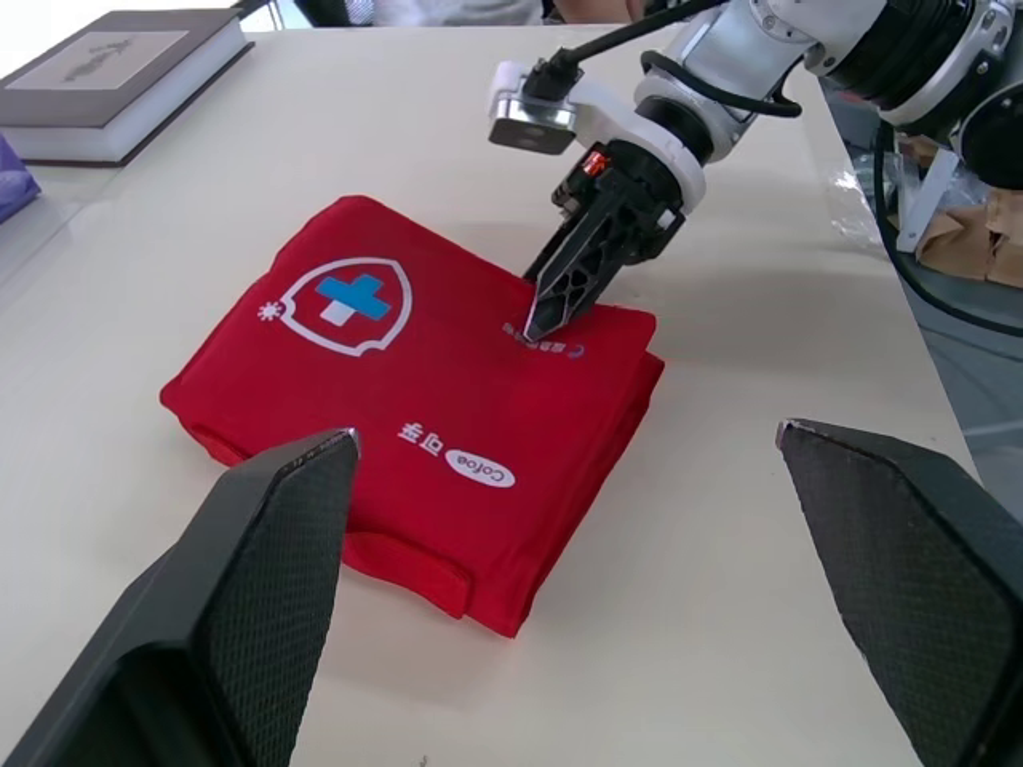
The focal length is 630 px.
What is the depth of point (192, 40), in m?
0.613
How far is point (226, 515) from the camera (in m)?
0.069
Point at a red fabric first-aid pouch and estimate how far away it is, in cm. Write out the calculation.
Pixel: (374, 328)
Opposite edges: (247, 292), (595, 496)
Size in the image = sqrt((595 - 247)**2 + (496 - 292)**2) = 403 px
True size ~ 18.2 cm
Distance from the camera = focal length * true size / size in the image = 630 * 18.2 / 403 = 28.5 cm
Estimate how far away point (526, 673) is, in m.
0.231
